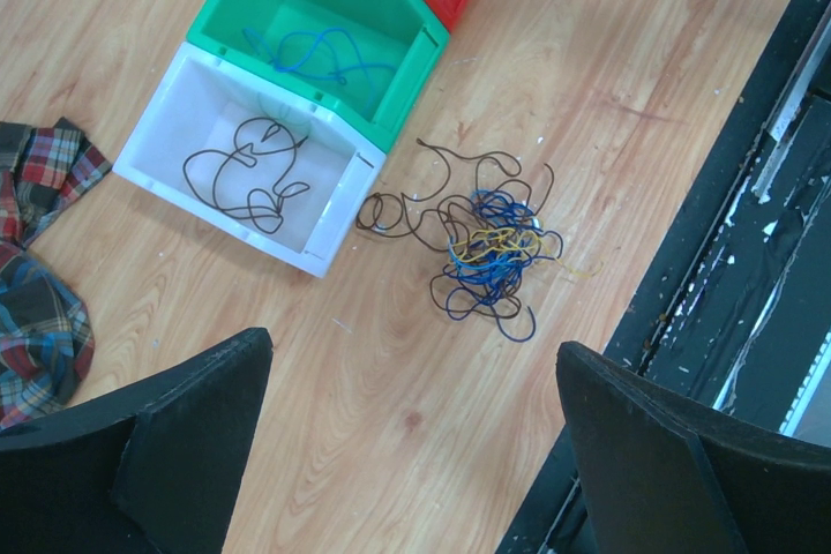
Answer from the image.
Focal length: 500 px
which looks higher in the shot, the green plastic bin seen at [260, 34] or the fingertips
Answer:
The green plastic bin seen at [260, 34].
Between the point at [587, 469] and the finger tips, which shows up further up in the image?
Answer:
The finger tips.
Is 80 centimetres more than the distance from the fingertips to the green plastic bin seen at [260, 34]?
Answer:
Yes.
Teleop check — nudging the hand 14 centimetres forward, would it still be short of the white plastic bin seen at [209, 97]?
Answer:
Yes.
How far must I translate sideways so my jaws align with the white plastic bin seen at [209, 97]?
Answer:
Left: 188 millimetres.
